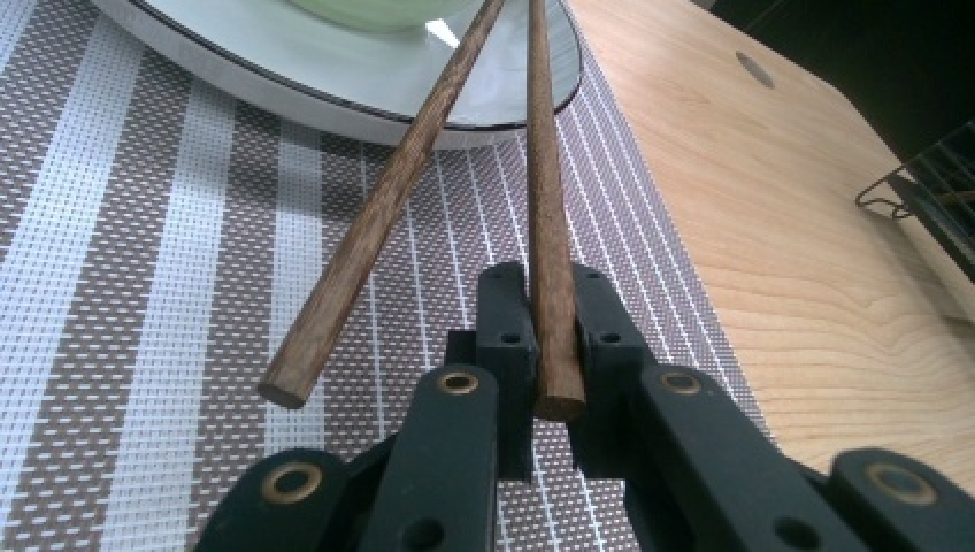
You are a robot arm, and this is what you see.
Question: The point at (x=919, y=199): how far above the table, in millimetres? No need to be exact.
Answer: 32

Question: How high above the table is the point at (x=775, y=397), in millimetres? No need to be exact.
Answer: 0

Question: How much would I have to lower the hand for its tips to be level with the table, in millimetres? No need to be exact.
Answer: 25

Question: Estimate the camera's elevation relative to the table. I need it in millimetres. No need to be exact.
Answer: 104

